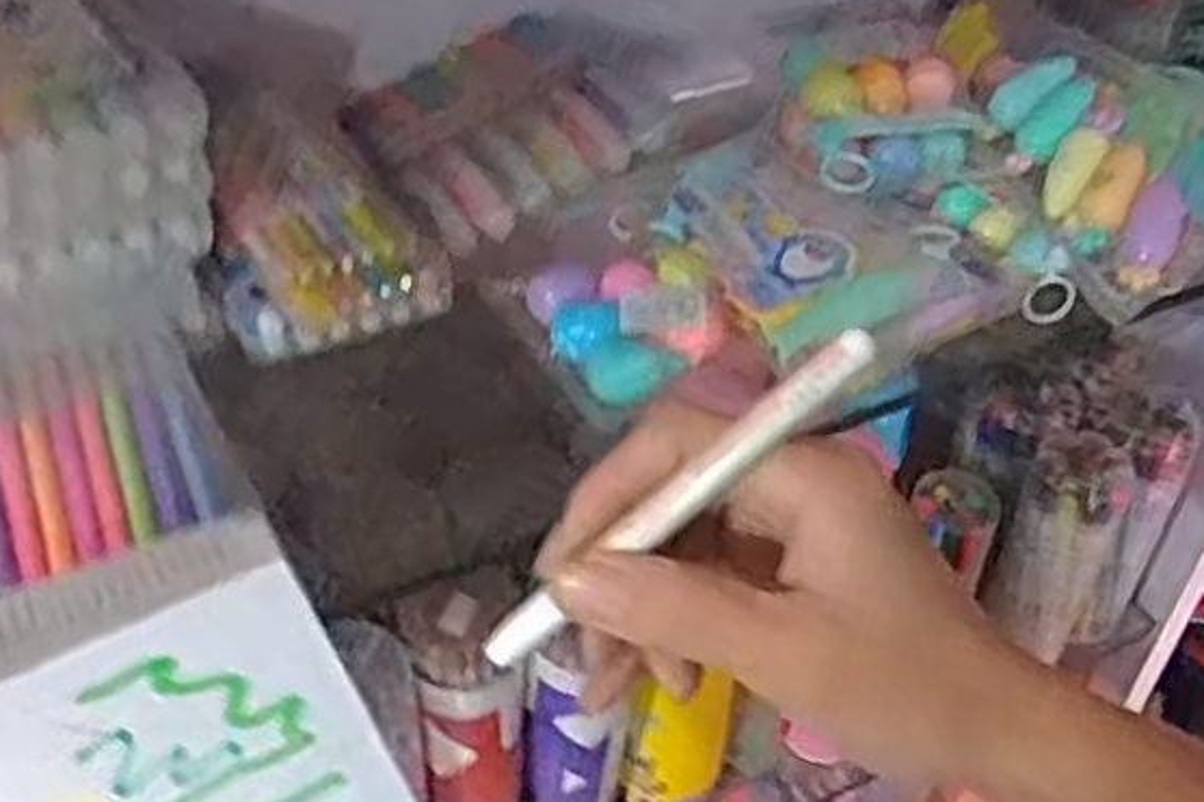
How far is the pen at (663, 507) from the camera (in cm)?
29.2
